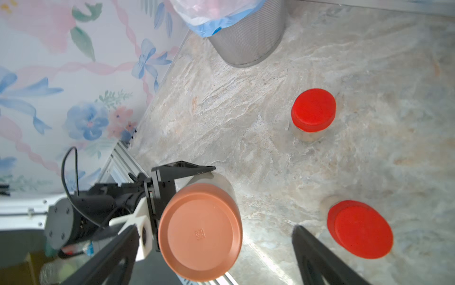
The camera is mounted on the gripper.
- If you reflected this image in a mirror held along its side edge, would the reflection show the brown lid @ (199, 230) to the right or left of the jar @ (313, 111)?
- Right
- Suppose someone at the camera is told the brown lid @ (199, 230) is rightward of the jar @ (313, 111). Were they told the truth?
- No
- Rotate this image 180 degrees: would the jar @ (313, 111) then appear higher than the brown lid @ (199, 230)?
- No
